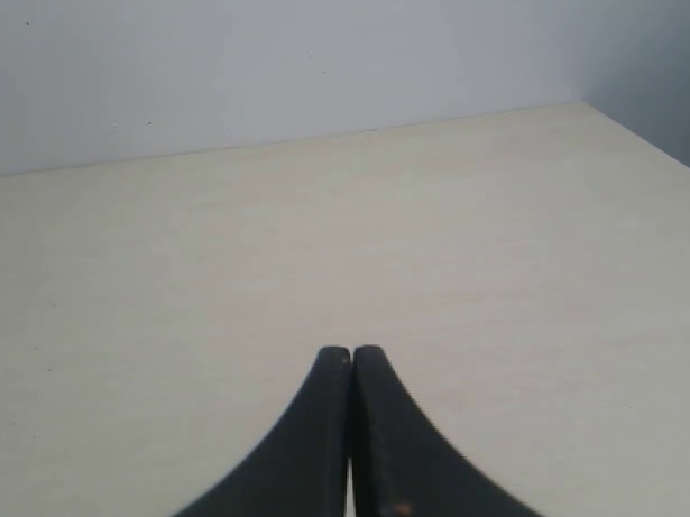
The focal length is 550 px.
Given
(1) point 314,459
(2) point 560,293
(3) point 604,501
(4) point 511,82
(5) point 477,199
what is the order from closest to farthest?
(1) point 314,459
(3) point 604,501
(2) point 560,293
(5) point 477,199
(4) point 511,82

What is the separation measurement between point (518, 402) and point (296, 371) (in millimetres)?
142

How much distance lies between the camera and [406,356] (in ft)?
1.24

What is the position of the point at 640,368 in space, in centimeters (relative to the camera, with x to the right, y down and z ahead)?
(18.7, 7.0, 35.7)

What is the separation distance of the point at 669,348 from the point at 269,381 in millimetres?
263

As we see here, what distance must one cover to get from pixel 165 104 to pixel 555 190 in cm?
43.5

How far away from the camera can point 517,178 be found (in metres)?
0.56

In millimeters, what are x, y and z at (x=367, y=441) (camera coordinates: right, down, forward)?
(3, 28, 86)

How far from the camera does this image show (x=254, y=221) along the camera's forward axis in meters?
0.53

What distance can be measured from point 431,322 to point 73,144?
48.2cm

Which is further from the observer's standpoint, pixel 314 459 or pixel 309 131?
pixel 309 131

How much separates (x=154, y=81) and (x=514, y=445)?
52.0 centimetres

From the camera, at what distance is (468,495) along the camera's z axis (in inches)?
2.68

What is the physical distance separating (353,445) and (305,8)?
1.857 feet

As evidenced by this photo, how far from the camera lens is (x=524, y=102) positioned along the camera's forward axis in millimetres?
695

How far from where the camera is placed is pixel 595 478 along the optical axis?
299mm

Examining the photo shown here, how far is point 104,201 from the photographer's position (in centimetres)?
58.3

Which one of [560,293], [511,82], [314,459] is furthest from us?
[511,82]

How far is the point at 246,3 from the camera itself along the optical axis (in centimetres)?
57.1

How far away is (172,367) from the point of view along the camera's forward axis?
38.5cm

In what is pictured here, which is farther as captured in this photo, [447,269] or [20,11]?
[20,11]

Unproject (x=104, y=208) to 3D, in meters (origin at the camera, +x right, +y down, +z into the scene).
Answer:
(-0.247, -0.052, 0.572)
